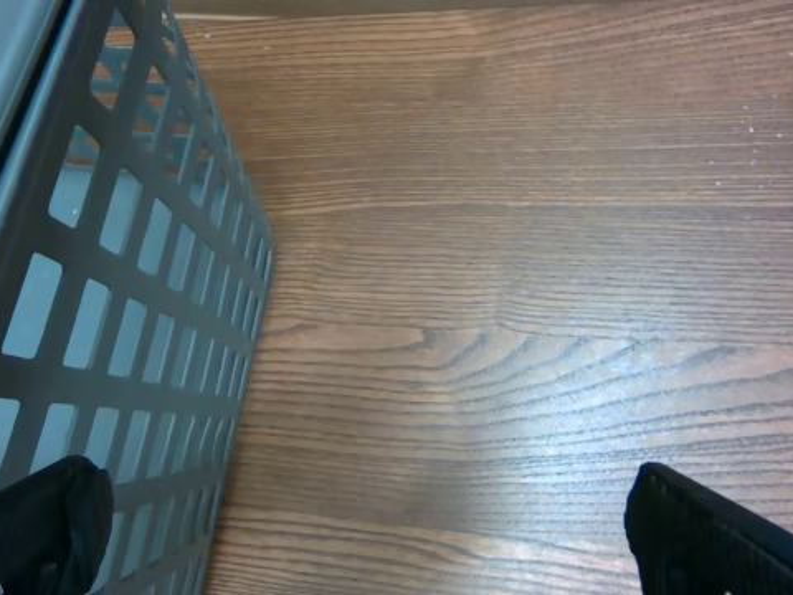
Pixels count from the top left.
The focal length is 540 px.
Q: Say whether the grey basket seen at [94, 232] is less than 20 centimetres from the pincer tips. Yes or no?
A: Yes
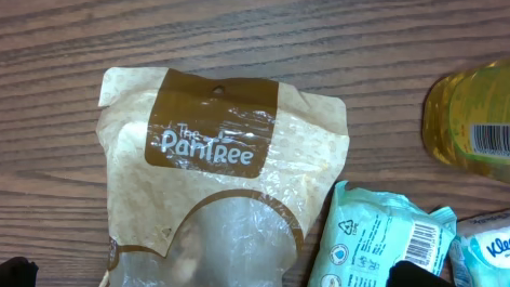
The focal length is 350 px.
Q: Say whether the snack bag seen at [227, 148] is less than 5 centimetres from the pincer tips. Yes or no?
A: No
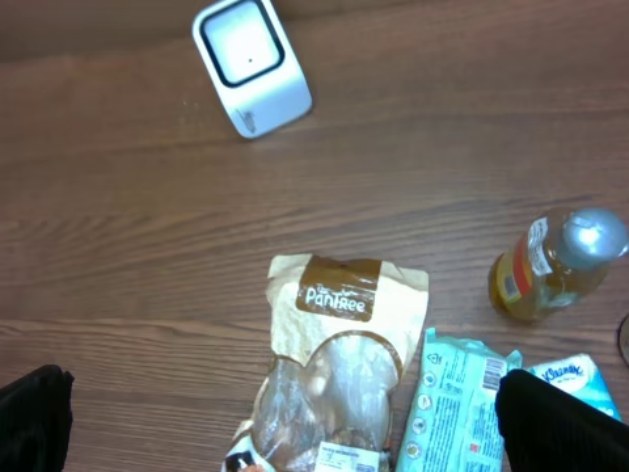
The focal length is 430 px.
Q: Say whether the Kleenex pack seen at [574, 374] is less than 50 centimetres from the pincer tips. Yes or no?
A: Yes
